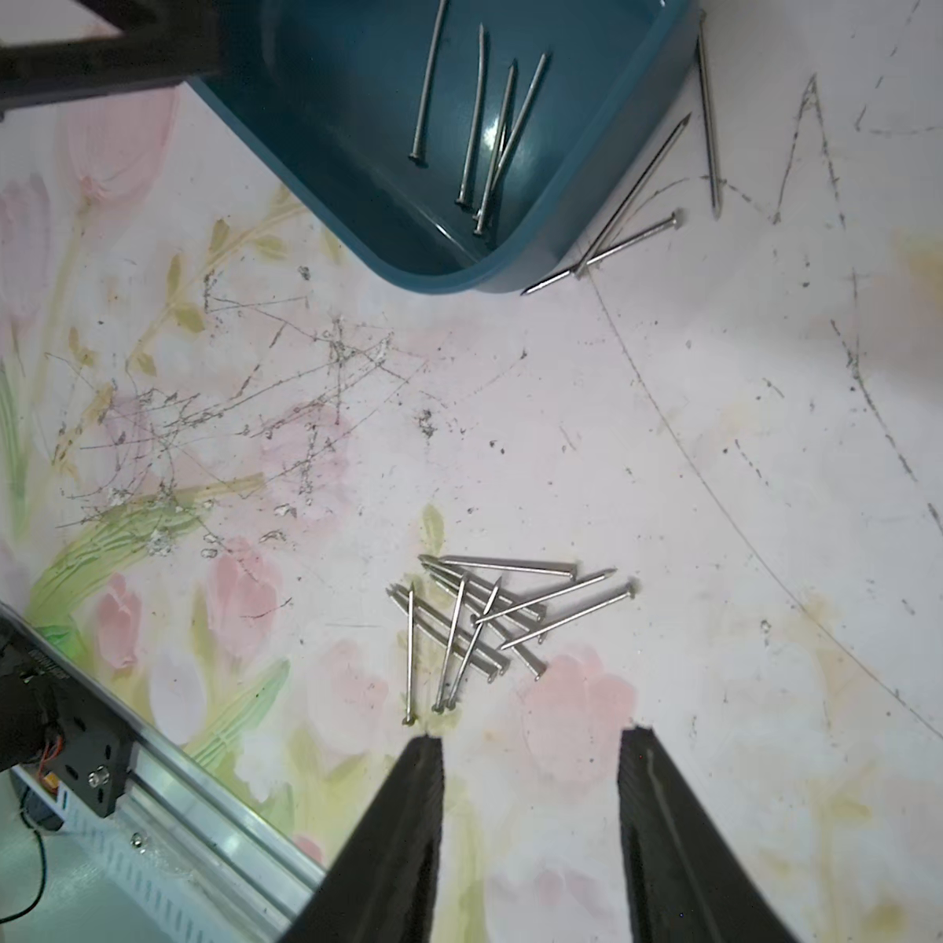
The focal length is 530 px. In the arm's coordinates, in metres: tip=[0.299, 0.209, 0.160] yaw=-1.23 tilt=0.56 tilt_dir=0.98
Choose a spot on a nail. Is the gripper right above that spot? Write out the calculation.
Nail: at (629, 591)
Spot straight below the gripper: (645, 574)
Gap right in the image ≈ -0.006 m
Gap up in the image ≈ -0.007 m
Image right, in the arm's axes = (cos(yaw), sin(yaw)) = (cos(-1.23), sin(-1.23)) = (0.334, -0.942)
Image up, in the arm's axes = (-sin(yaw), cos(yaw)) = (0.942, 0.334)
Move = gap right · image right + gap up · image up = -0.006 · (0.334, -0.942) + (-0.007) · (0.942, 0.334) = (-0.009, 0.003) m
Target = tip + move = (0.299, 0.209) + (-0.009, 0.003) = (0.290, 0.212) m
Distance to move = √((-0.009)² + 0.003²) = 0.009 m
Lined up (within 0.02 m)? 0.009 < 0.02, so yes
